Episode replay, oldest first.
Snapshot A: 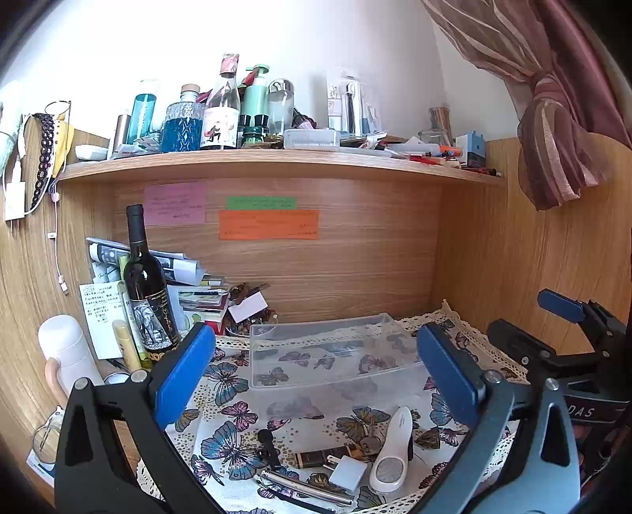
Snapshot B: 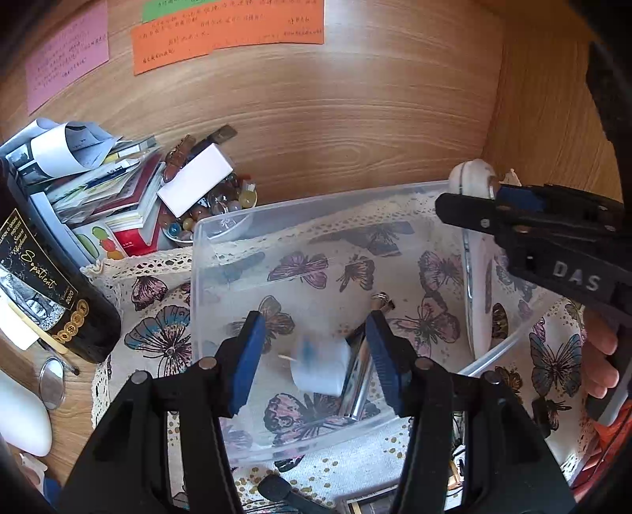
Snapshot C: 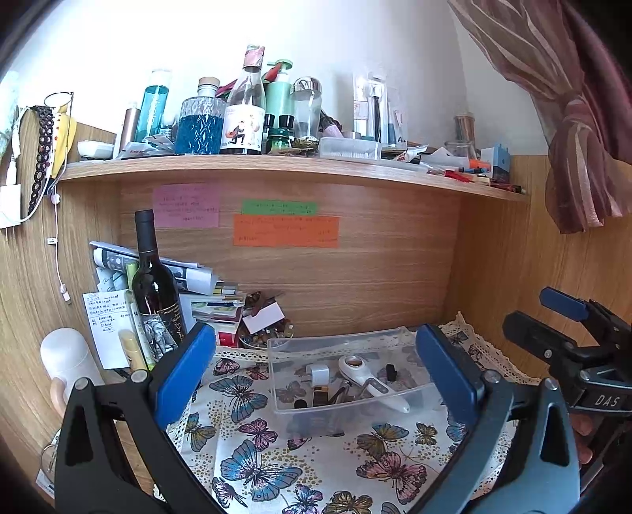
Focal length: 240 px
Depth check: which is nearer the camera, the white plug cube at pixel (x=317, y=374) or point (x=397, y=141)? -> the white plug cube at pixel (x=317, y=374)
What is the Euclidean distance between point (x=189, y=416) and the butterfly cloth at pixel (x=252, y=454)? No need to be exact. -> 5 inches
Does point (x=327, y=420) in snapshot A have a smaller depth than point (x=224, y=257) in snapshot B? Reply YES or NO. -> NO
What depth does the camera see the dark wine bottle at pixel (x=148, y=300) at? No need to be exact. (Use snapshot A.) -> 11 inches
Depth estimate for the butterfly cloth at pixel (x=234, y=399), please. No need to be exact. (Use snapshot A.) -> 12 inches
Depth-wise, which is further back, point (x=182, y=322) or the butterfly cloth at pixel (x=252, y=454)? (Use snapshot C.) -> point (x=182, y=322)
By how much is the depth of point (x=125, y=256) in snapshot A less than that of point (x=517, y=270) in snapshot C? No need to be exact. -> 2 inches
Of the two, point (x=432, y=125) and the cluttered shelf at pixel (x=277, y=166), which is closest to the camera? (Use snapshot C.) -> the cluttered shelf at pixel (x=277, y=166)
